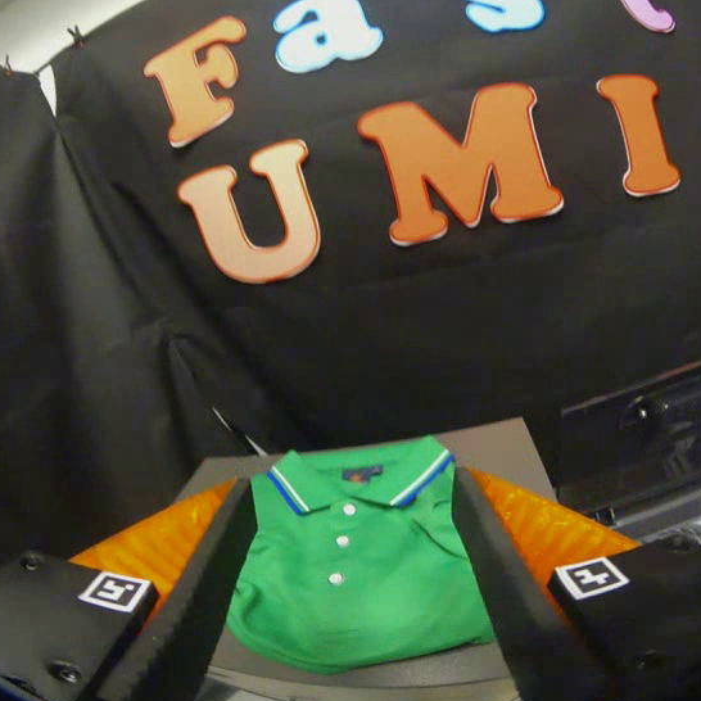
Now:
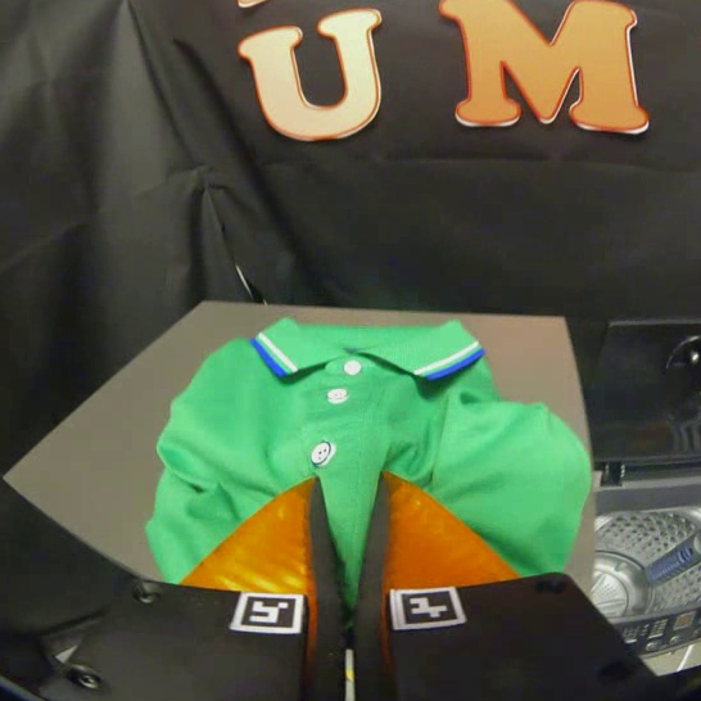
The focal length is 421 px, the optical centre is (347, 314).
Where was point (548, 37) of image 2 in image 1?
[460, 139]
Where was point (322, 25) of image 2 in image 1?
[254, 162]
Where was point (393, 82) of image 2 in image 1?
[328, 214]
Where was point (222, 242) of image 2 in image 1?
[195, 386]
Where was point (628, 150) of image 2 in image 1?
[550, 230]
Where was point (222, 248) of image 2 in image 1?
[196, 392]
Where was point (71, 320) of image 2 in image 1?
[69, 475]
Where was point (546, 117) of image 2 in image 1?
[471, 220]
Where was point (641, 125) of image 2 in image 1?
[556, 204]
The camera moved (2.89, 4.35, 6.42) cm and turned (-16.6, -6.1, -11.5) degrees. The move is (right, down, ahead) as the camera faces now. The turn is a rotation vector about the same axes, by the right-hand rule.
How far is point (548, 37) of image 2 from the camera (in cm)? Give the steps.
In image 1: (460, 139)
Lens distortion: too large to triangulate
Estimated depth ≈ 54.3 cm
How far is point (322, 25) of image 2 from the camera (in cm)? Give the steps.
In image 1: (254, 162)
Lens distortion: too large to triangulate
Estimated depth ≈ 67.5 cm
